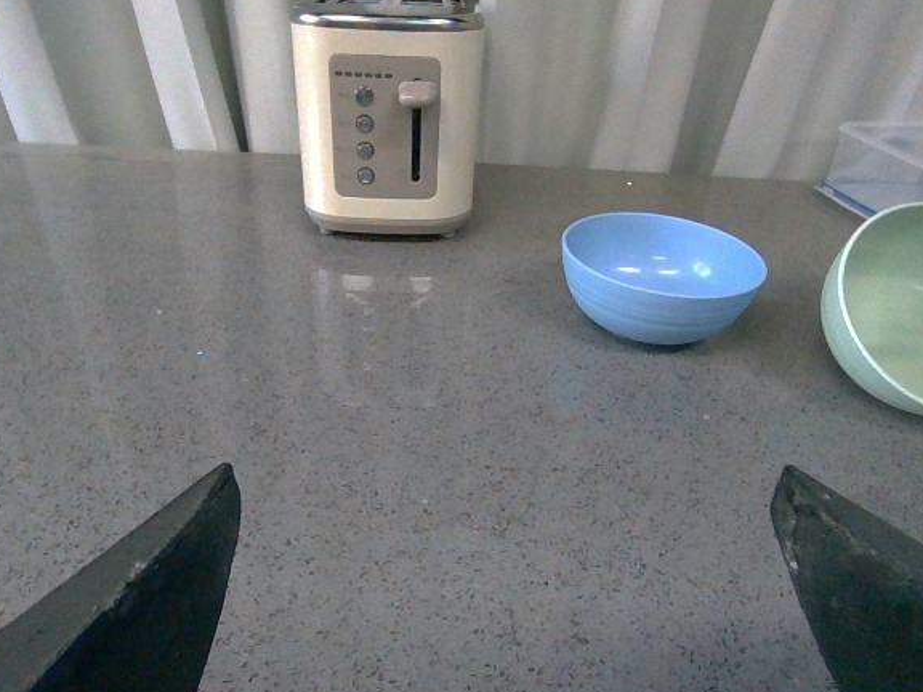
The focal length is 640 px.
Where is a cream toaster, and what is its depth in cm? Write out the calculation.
Location: (388, 63)
Edge pixels: (298, 109), (477, 113)
Size in the image = √((477 − 298)² + (113 − 109)²) = 179 px
Physical size ≈ 14.2 cm
Depth = focal length × physical size / size in the image = 640 × 14.2 / 179 = 50.8 cm
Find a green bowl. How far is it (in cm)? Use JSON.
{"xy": [886, 295], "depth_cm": 44.2}
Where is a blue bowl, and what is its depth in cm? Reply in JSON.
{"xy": [652, 297], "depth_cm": 37.9}
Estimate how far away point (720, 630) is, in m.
0.253
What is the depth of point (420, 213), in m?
0.539
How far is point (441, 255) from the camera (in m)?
0.548
